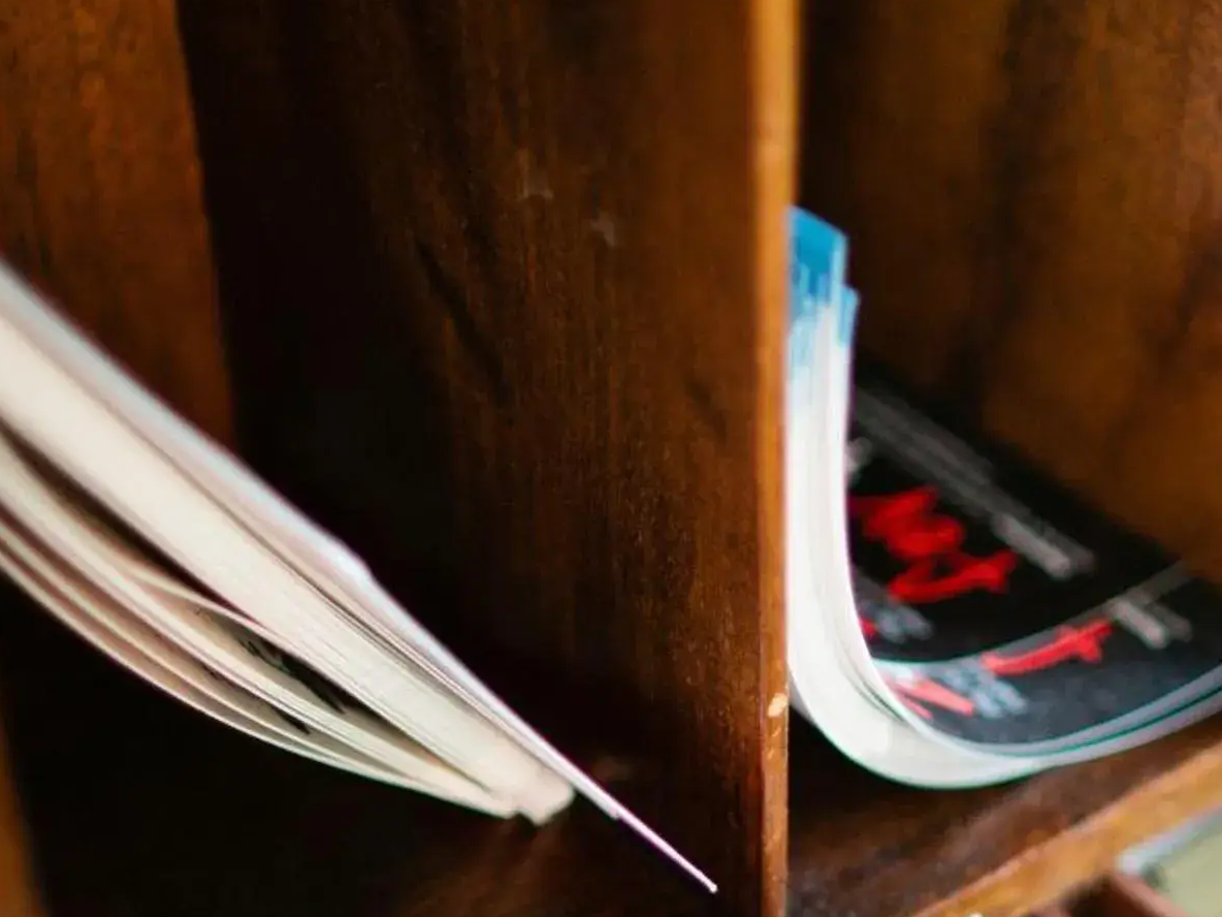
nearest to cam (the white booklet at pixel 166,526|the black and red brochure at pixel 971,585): The white booklet.
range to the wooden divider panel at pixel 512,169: 49 centimetres.
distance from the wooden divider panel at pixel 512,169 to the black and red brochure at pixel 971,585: 13 centimetres.
